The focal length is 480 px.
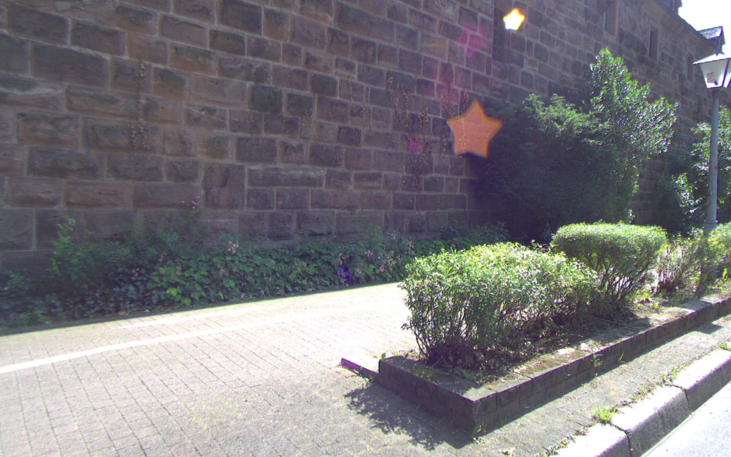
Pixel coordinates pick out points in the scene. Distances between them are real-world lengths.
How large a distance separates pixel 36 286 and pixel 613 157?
12146 mm

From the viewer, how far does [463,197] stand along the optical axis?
11.1m

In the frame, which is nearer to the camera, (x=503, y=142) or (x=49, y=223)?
(x=49, y=223)

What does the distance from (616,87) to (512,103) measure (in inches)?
142

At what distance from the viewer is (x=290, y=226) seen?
26.7ft

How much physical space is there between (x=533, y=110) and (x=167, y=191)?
7806 millimetres

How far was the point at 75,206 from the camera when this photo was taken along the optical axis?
6.15 metres

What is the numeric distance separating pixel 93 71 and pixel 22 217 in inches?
76.5

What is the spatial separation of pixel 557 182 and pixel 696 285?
4677 millimetres

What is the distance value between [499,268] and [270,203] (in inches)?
171

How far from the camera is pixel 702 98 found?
21920 mm

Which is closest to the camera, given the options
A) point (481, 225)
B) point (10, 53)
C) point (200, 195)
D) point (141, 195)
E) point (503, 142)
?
point (10, 53)

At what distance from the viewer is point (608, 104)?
37.6 ft

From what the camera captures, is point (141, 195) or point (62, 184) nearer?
point (62, 184)

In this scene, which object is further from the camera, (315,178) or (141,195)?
(315,178)

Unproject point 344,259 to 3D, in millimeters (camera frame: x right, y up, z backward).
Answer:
(-310, -451, -7368)

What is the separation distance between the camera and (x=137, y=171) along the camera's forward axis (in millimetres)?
6578

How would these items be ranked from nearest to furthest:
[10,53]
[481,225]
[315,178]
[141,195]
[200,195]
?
[10,53], [141,195], [200,195], [315,178], [481,225]

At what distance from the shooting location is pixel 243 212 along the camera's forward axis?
762 cm

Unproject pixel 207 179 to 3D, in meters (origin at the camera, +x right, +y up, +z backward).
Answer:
(-2.36, 0.71, -7.20)

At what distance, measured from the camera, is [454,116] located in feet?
35.1

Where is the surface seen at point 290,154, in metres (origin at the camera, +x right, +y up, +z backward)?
(-1.25, 1.20, -8.05)

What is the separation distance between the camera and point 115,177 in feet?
21.1
